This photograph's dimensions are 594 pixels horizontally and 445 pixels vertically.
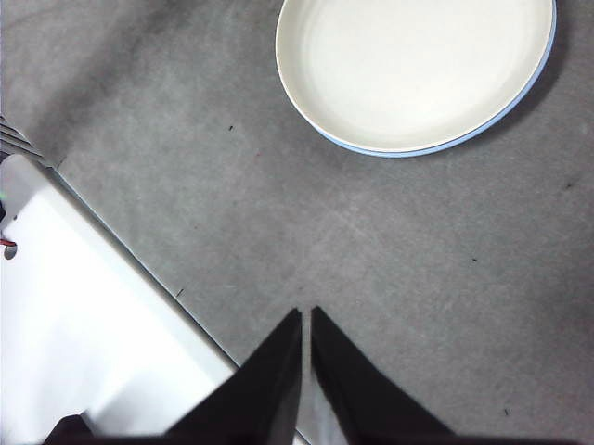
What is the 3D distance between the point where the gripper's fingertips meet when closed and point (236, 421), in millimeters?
55

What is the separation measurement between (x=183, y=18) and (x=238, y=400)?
0.46m

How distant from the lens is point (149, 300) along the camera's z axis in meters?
0.38

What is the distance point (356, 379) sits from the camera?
0.08 metres

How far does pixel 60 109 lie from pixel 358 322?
41.4 cm

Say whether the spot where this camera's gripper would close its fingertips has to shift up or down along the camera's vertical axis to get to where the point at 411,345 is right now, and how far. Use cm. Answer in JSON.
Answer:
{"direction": "down", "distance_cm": 5.8}

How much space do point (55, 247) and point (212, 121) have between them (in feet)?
0.68

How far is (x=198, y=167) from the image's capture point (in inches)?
15.55

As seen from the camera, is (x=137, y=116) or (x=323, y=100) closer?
(x=323, y=100)

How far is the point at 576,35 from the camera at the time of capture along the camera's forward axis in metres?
0.30

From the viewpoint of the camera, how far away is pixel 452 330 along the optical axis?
0.941 ft

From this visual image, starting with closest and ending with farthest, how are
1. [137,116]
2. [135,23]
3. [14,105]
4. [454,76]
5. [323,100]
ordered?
[454,76] → [323,100] → [137,116] → [135,23] → [14,105]

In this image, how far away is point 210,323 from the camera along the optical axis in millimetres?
353

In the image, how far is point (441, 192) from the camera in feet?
1.01

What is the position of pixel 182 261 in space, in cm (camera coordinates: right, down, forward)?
(-11.0, 3.7, 37.7)

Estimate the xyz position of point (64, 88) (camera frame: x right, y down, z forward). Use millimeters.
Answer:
(-278, -154, 487)

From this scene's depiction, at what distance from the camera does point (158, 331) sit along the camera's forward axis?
0.36m

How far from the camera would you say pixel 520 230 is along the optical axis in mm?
284

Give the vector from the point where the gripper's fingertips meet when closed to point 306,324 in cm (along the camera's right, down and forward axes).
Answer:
(0.1, 5.1, 20.1)

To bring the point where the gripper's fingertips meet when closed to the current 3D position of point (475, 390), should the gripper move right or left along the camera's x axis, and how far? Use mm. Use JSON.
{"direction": "right", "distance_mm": 111}

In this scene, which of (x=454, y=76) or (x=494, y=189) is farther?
(x=454, y=76)

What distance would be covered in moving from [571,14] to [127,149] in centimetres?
40.5

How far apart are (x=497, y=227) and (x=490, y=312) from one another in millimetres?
58

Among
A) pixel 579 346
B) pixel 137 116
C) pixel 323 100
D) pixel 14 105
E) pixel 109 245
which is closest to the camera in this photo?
pixel 579 346

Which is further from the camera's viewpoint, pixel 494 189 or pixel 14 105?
pixel 14 105

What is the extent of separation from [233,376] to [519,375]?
0.811 feet

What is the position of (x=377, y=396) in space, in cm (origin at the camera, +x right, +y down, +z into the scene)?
(1.3, 3.2, 7.6)
